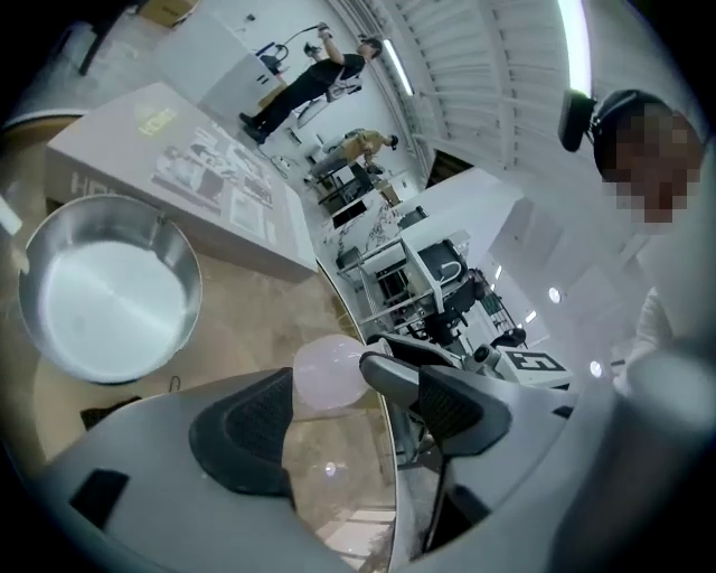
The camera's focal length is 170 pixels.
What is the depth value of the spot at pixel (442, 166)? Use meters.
3.178 m
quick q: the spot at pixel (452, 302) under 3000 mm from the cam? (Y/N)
Y
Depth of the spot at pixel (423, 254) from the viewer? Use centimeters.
201.1 cm
